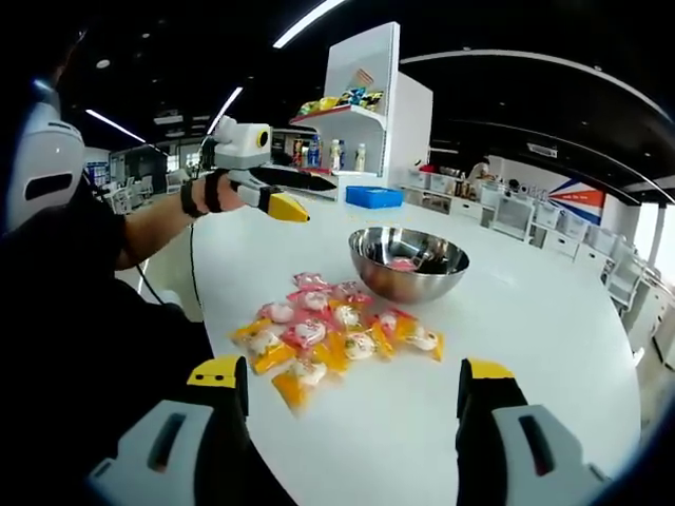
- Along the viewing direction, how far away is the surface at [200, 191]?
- 27.5 cm
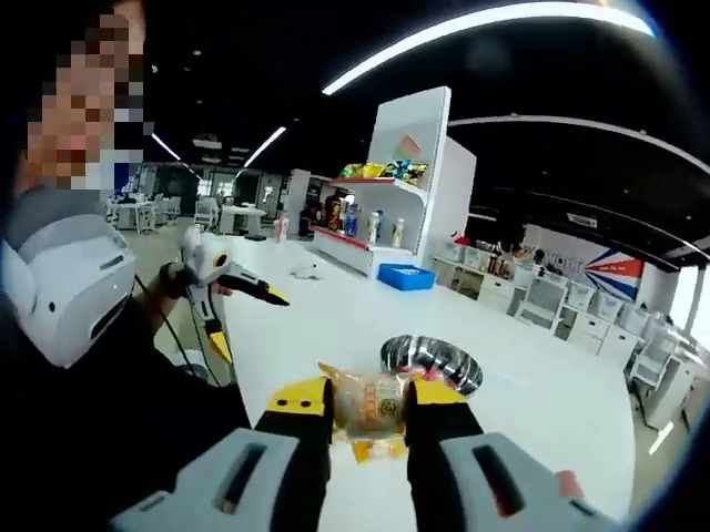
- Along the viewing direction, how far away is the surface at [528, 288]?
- 194.2 cm
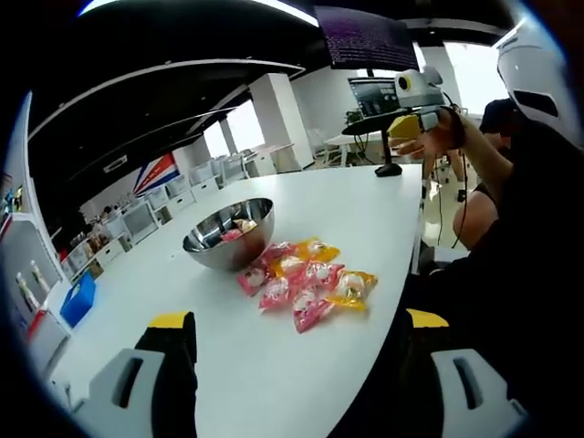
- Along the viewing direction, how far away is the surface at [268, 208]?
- 38.2 cm
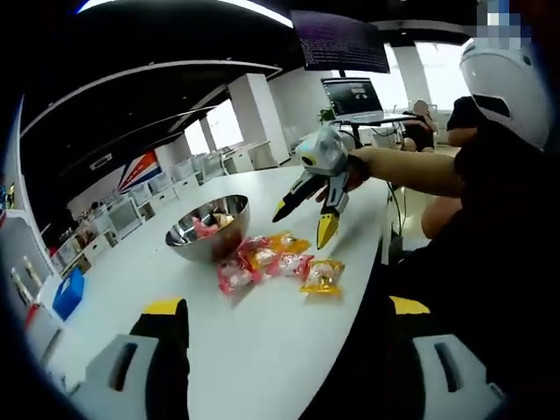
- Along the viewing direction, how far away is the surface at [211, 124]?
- 522.3 cm
